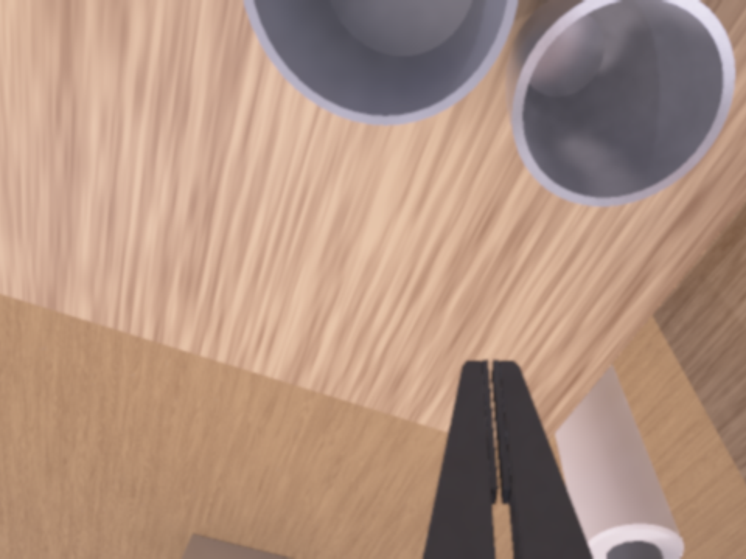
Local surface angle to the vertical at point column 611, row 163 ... 3 deg
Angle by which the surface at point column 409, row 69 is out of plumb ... 6 deg
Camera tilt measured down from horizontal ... 56 deg
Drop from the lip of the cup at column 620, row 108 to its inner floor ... 10.2 centimetres
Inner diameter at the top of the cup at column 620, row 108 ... 6.4 centimetres
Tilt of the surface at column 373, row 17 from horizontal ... 0 deg
